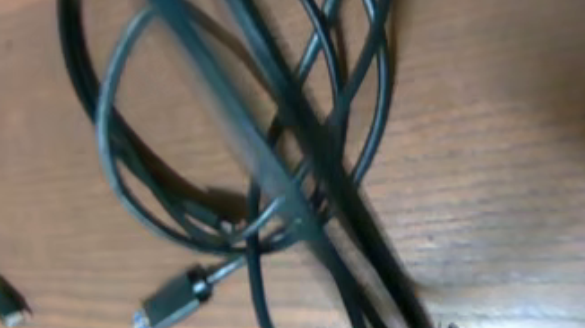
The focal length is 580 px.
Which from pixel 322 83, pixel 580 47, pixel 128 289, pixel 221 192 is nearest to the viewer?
pixel 580 47

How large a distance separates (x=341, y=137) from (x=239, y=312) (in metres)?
0.083

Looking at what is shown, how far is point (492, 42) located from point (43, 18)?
0.217 metres

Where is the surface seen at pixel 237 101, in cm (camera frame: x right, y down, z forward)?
(-2.1, -2.4, 23.3)

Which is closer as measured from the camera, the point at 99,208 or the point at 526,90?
the point at 526,90

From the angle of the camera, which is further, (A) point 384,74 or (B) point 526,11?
(A) point 384,74

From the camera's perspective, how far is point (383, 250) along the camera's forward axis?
202mm

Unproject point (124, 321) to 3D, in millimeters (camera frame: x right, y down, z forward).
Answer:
(-74, 71, 266)

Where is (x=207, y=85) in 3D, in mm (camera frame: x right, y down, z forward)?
(-34, -32, 244)

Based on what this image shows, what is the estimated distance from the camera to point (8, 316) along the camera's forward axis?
0.303 m

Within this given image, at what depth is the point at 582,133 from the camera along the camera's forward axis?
169 mm

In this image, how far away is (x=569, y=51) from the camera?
171 mm

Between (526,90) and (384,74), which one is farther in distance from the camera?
(384,74)

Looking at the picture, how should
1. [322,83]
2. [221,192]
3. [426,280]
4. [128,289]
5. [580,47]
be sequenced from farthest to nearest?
[128,289], [221,192], [322,83], [426,280], [580,47]

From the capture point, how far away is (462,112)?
189mm

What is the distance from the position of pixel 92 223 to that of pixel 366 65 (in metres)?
0.152

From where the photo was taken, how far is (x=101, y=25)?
0.905 feet

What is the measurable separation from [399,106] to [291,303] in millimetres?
85

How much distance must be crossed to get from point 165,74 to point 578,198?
17.1 centimetres

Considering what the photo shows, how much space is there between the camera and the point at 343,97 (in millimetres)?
207

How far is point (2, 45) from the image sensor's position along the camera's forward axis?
312mm

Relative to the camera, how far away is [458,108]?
189 mm
